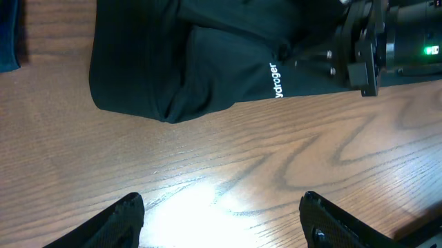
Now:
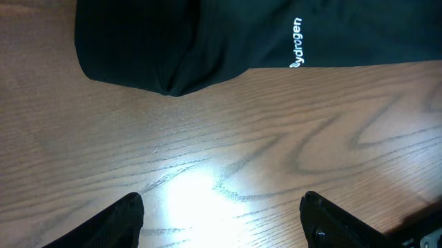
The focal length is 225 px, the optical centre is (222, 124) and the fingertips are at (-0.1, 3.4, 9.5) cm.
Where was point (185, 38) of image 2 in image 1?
[179, 77]
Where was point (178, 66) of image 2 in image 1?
[174, 98]
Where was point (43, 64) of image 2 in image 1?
[63, 100]
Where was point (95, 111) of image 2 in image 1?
[104, 138]
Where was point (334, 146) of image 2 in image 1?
[318, 163]
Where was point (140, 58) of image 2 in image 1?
[142, 92]
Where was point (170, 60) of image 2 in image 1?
[167, 93]
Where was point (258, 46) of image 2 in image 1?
[241, 84]
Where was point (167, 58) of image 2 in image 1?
[164, 92]
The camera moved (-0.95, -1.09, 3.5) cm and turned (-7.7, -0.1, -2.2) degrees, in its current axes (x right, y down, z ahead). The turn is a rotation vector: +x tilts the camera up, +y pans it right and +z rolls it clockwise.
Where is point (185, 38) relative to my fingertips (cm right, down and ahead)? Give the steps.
Same point in image 1: (179, 77)
Lens distortion: small
Without the rotation = (179, 77) rotated by (7.7, 0.1, 2.2) degrees = (180, 43)
Shift in x = 180 - 185 = -5 px, too small to triangulate
Estimated depth ≈ 21.3 cm
Right of the camera = (x - centre x) * depth / focal length = (185 - 222) * 21.3 / 225 = -3.5 cm
Down from the camera = (y - centre y) * depth / focal length = (38 - 124) * 21.3 / 225 = -8.1 cm
From the fingertips = (right, down, depth) - fingertips = (-3.5, -8.1, 21.3) - (-0.1, 3.4, 9.5) = (-3.4, -11.5, 11.8) cm
Between the fingers? no
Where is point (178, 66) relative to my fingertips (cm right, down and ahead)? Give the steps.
Same point in image 1: (174, 98)
Lens distortion: small
Without the rotation = (174, 98) rotated by (7.7, 0.1, 2.2) degrees = (175, 65)
Shift in x = 175 - 178 = -3 px, too small to triangulate
Estimated depth ≈ 21.1 cm
Right of the camera = (x - centre x) * depth / focal length = (178 - 222) * 21.1 / 225 = -4.1 cm
Down from the camera = (y - centre y) * depth / focal length = (66 - 124) * 21.1 / 225 = -5.4 cm
From the fingertips = (right, down, depth) - fingertips = (-4.1, -5.4, 21.1) - (-0.1, 3.4, 9.5) = (-4.0, -8.8, 11.6) cm
Between the fingers? no
